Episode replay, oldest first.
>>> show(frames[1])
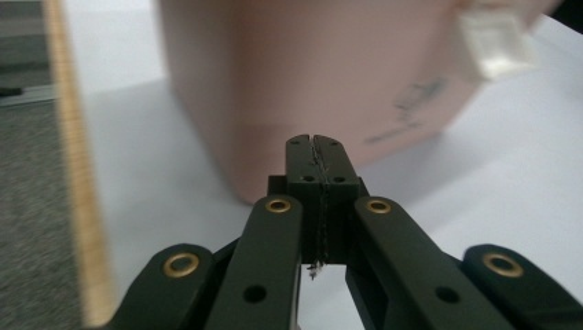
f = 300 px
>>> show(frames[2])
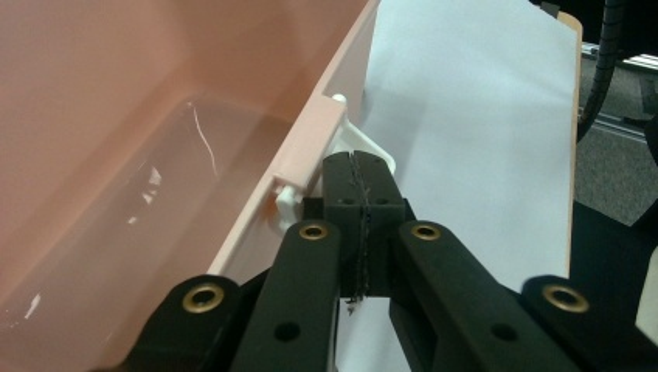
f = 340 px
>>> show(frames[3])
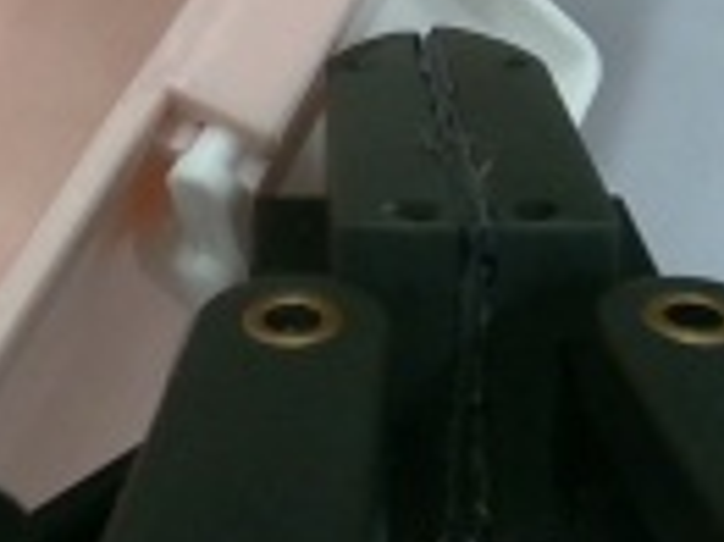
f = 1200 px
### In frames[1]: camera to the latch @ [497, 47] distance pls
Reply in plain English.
The latch @ [497, 47] appears at a camera distance of 16.7 centimetres.

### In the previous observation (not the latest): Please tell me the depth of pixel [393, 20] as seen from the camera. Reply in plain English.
In camera coordinates, pixel [393, 20] has a depth of 34.4 centimetres.

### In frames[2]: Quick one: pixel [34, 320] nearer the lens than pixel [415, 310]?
no

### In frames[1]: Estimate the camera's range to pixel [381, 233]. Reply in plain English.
The estimated depth of pixel [381, 233] from the camera is 6.7 centimetres.

